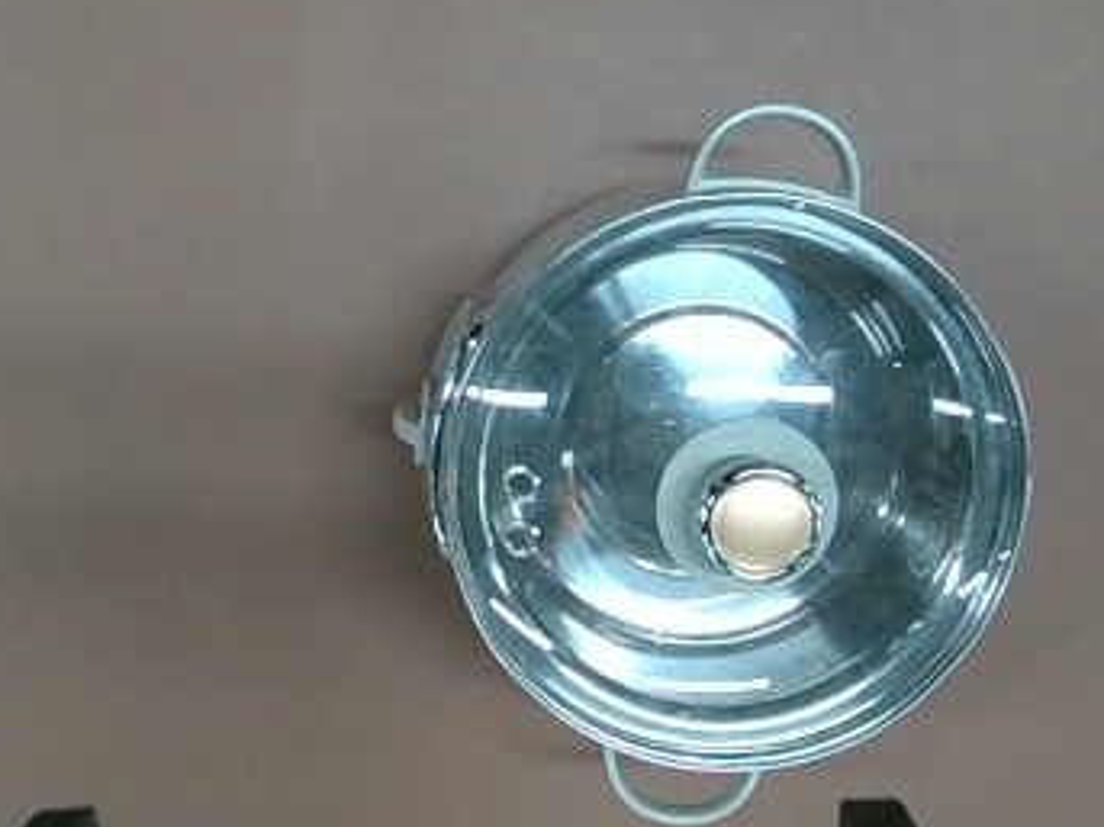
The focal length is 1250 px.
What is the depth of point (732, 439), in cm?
47.0
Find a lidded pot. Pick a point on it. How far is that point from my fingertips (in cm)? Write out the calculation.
Where the fingertips would meet: pixel (473, 825), depth ≈ 16.4 cm
Lidded pot: pixel (725, 487), depth ≈ 45.4 cm
Forward = object depth - fingertip depth = 45.4 - 16.4 = 29.0 cm
Right of the fingertips ≈ 7.3 cm
Down from the fingertips ≈ -1.8 cm
Distance = √(forward² + right² + down²) = √(29.0² + 7.3² + (-1.8)²) = 30.0 cm
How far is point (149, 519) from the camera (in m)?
0.631
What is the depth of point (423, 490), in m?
0.634
